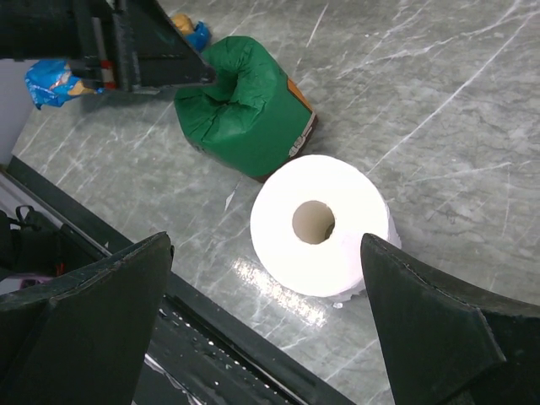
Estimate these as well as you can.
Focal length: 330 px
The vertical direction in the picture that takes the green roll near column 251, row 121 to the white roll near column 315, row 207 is down.
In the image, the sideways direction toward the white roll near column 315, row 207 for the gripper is right.
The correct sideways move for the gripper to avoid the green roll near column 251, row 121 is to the right.
